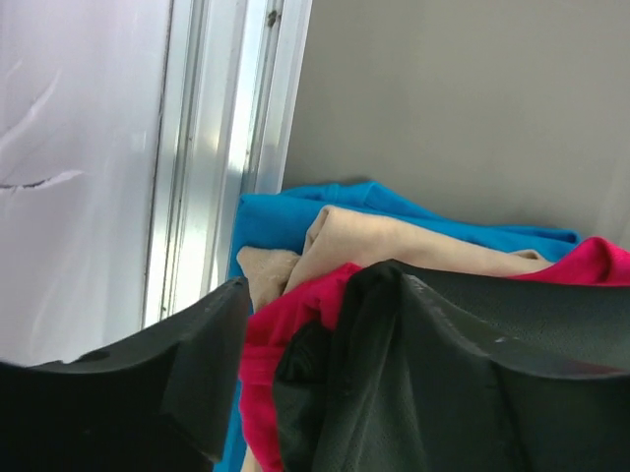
The distance from the camera to the blue t-shirt at <296, 210> is 182 mm.
Between point <183, 437> and the beige cloth at <384, 241>, the object deeper in the scene is the beige cloth at <384, 241>.
Between the aluminium rail at <212, 147> and the crimson t-shirt at <281, 329>, the one closer to the camera is the crimson t-shirt.
